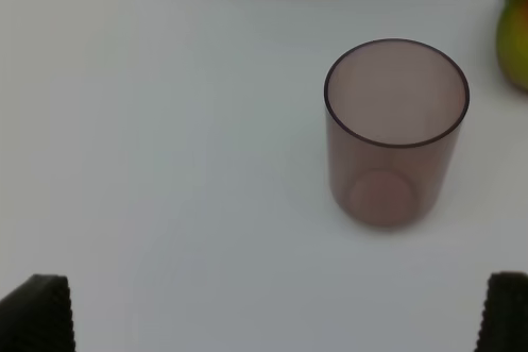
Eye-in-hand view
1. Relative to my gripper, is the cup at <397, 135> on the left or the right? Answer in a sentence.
With respect to the fingers, the cup at <397, 135> is located on the right.
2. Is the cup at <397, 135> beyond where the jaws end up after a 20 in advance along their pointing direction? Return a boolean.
False
